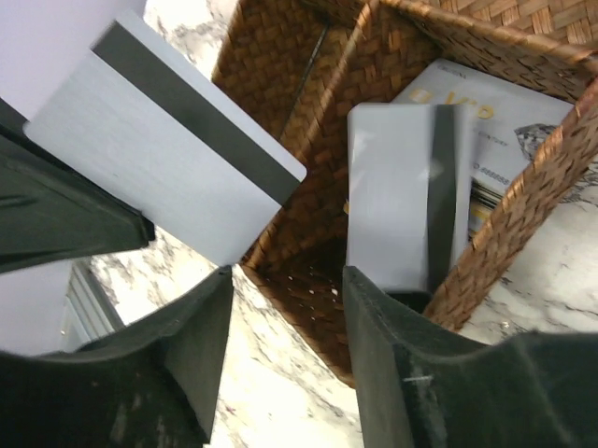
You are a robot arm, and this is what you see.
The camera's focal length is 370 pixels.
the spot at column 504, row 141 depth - 0.166 metres
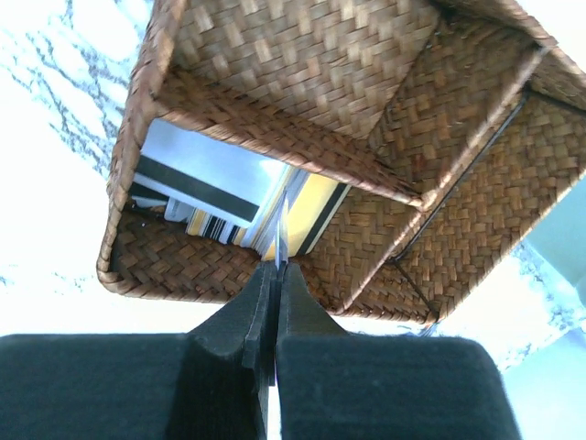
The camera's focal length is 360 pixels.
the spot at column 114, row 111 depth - 0.196 metres
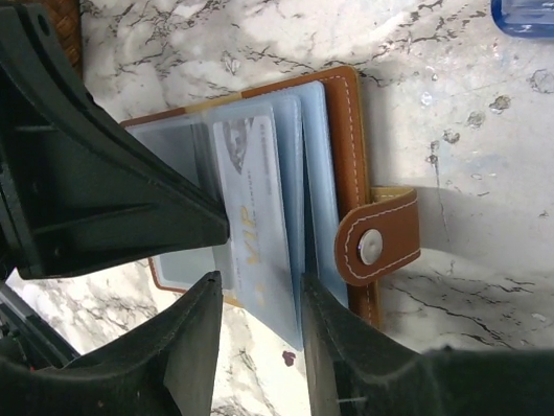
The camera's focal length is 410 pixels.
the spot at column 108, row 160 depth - 0.156 metres
